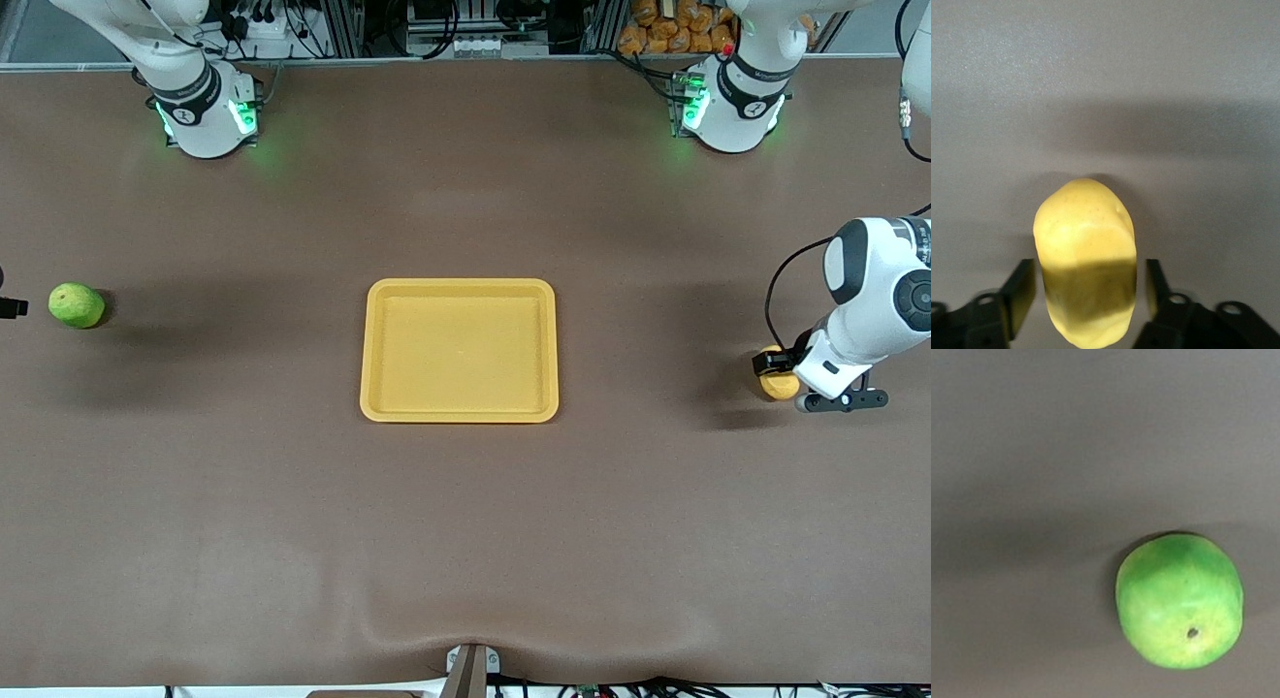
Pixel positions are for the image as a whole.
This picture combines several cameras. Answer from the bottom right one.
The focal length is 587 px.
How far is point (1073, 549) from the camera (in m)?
0.389
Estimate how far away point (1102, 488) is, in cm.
36.9
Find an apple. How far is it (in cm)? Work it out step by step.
Pixel: (1180, 600)
Opposite edges: (1179, 532), (1179, 668)
Span in pixels = 668 - 532 = 136 px
True span ≈ 8.5 cm
Depth = focal length · true span / span in pixels = 587 · 8.5 / 136 = 36.7 cm
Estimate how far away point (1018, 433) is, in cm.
35.1
